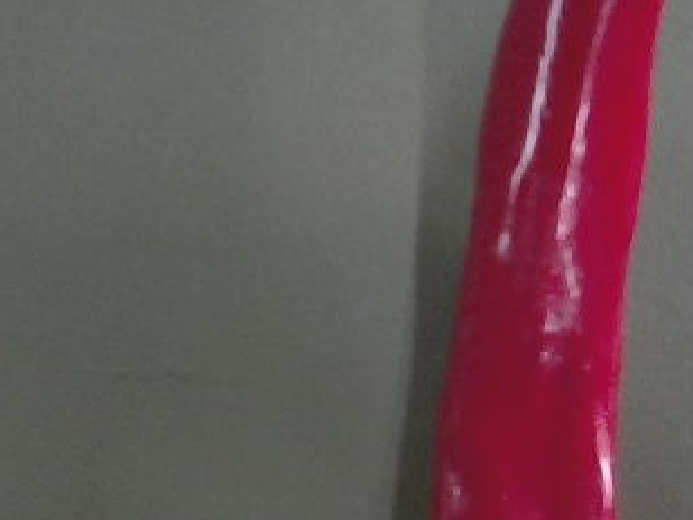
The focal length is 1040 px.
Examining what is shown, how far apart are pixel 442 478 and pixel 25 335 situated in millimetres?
76

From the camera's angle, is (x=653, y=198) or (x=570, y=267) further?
(x=653, y=198)

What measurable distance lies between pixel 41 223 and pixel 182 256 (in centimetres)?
2.5

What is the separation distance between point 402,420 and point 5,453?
0.067 m

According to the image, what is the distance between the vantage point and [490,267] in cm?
14.9

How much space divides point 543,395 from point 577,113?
0.039 metres

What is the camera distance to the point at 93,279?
0.178 m

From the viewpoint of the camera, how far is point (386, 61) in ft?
0.575

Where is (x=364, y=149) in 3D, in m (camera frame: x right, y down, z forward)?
(0.003, -0.018, 0.174)

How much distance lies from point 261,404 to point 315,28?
0.207 ft

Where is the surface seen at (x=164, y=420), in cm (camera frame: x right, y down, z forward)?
(-3.0, 2.7, 17.4)

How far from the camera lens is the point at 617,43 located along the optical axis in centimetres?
14.2

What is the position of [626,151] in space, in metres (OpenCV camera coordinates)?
(0.039, -0.015, 0.146)

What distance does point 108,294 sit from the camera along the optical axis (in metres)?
0.177

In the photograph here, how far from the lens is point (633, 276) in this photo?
166 millimetres

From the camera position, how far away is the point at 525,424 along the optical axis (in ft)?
0.475

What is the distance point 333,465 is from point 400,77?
0.065 m

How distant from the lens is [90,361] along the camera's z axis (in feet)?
0.579

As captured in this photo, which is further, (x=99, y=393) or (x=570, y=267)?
(x=99, y=393)

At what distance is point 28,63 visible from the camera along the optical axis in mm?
183
